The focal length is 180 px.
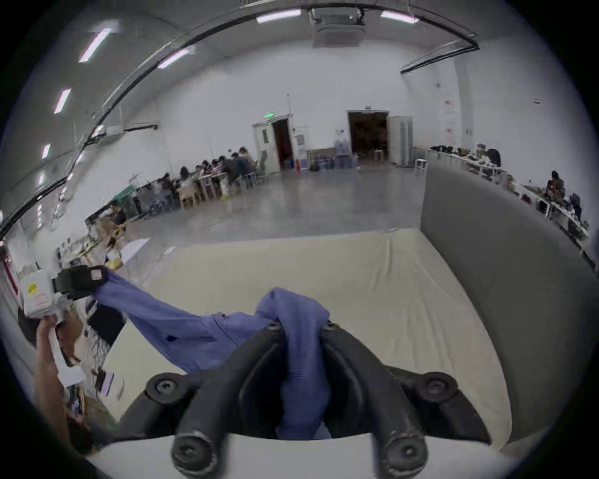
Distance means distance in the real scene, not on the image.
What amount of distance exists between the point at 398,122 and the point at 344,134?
2011 mm

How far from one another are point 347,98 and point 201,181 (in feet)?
18.551

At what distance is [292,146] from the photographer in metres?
5.916

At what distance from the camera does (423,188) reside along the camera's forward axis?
127.70 inches

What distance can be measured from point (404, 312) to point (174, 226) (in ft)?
15.010

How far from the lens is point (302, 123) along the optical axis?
547.3cm

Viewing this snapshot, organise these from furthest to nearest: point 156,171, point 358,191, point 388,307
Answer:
point 156,171 > point 358,191 > point 388,307

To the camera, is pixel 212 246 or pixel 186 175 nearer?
pixel 212 246

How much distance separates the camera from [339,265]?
3.138 feet

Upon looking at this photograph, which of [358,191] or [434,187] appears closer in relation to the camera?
[434,187]

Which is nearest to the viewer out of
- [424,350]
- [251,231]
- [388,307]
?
[424,350]

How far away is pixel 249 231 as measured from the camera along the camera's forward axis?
2630 mm

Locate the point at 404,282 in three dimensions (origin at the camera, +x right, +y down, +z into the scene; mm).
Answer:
(520, 210, 762)

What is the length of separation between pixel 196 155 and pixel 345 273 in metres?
7.942

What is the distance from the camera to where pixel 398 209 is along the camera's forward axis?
257.0 centimetres

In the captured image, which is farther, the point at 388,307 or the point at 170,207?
the point at 170,207

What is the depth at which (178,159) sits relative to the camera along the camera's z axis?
6.197 metres

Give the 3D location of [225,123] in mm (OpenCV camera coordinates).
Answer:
(-2857, -4503, 5492)

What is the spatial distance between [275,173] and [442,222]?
6.552 m

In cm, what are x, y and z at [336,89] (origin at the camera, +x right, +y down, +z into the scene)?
(130.4, -528.5, 465.0)

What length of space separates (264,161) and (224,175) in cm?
153.1

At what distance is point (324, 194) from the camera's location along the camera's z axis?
362.2cm

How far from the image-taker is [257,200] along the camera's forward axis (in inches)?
154.68
